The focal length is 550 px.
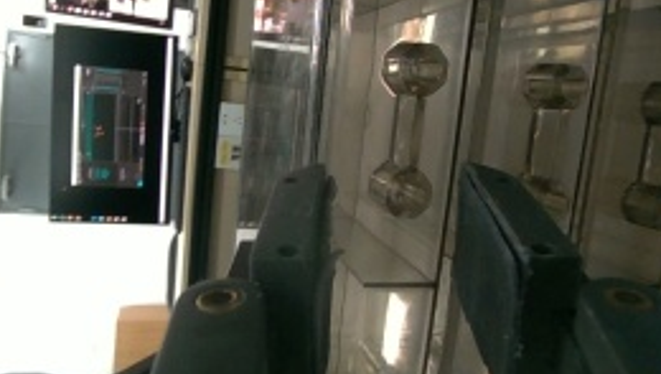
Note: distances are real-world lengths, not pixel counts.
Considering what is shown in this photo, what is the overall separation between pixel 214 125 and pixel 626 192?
115.0cm

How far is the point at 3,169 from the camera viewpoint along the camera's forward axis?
10.190 feet

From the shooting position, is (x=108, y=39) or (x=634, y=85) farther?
(x=108, y=39)

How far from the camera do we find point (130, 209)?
67.31 inches

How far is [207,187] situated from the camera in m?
1.273

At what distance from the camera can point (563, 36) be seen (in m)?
0.108

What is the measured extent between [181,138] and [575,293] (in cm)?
163.9

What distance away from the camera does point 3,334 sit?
3.484 meters

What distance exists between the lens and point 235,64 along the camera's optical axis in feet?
3.908

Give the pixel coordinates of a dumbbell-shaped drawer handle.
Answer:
(413, 77)

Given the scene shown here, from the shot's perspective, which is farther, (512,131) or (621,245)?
(621,245)

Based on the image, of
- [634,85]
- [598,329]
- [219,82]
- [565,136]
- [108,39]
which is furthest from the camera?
[108,39]

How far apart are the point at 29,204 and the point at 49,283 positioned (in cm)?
56.3

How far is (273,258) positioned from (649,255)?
11.3cm

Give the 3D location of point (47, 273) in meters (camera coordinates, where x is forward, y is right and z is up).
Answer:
(3.420, -1.739, -0.529)

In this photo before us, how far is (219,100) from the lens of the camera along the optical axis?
1.213 m

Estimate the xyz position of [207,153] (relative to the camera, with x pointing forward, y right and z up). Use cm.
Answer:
(124.9, -27.7, 7.5)

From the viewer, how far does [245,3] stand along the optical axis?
3.771ft
